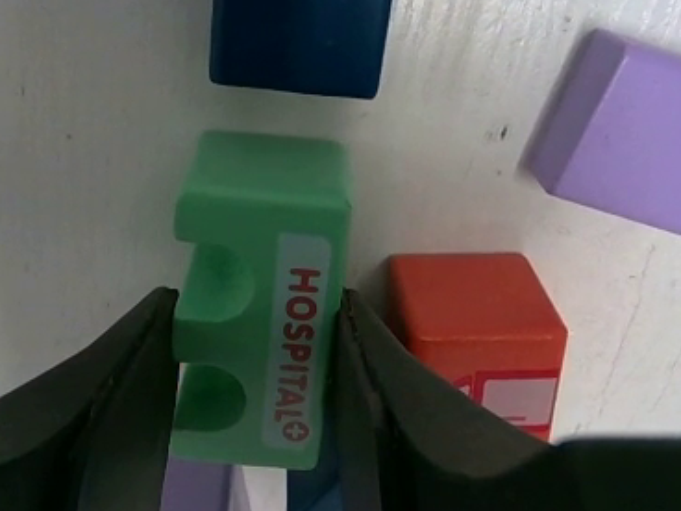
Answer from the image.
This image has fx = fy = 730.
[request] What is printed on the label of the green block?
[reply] It has the word HOSPITAL in red letters with a small cross in a circle.
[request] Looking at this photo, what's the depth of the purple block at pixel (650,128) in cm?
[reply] 13.2 cm
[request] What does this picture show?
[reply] A dark gripper is around a green toy block with a label on it, with red, purple and dark blue blocks nearby on a scuffed white surface.
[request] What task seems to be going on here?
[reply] The gripper seems to be picking up or placing a block.
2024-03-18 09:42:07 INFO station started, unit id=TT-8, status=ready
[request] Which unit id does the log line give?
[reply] The unit id is TT-8.
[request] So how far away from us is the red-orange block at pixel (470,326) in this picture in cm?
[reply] 13.6 cm
